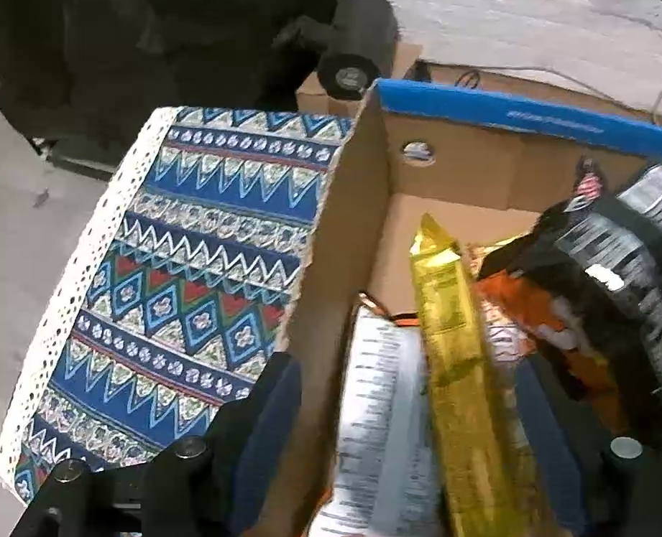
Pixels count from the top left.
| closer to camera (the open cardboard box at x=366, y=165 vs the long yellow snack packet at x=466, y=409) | long yellow snack packet |
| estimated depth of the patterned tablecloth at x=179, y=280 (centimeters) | 34 |
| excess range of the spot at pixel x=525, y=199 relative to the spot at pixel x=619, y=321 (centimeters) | 17 |
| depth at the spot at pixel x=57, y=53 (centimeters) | 45 |
